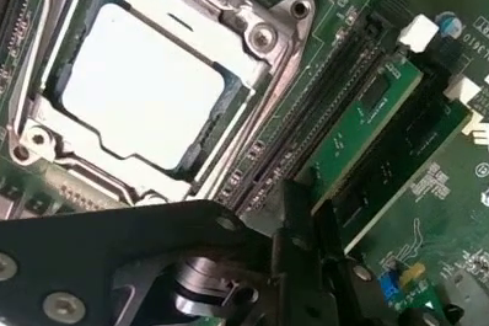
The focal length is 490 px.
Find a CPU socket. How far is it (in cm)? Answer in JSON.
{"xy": [157, 69], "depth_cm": 15.1}
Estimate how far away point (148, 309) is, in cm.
10.7
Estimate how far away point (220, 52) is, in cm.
14.8
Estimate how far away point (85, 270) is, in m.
0.083
